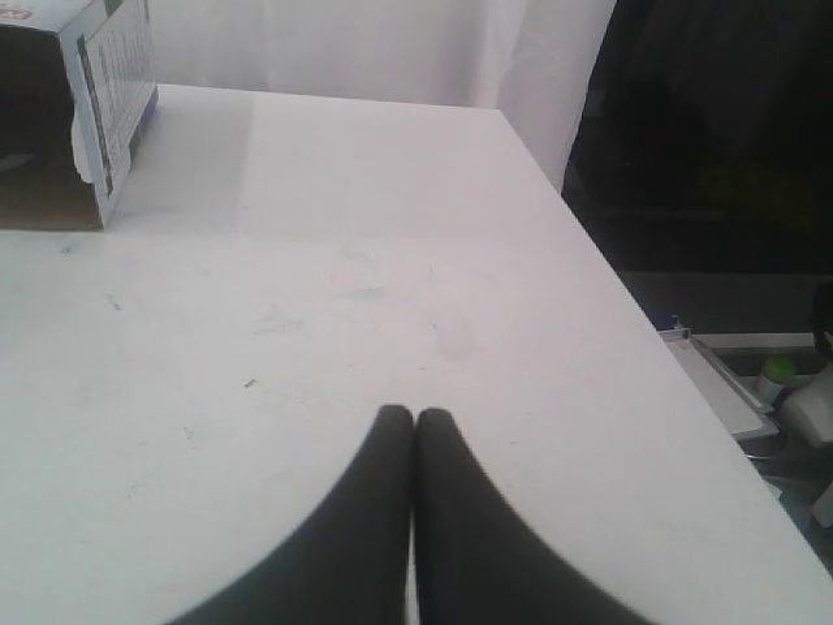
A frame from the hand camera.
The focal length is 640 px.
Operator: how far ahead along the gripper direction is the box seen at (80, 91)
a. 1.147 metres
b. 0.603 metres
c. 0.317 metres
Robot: c
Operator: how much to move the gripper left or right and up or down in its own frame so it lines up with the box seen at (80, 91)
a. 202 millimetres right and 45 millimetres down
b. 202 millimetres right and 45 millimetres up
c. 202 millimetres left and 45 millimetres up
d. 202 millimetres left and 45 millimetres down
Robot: c
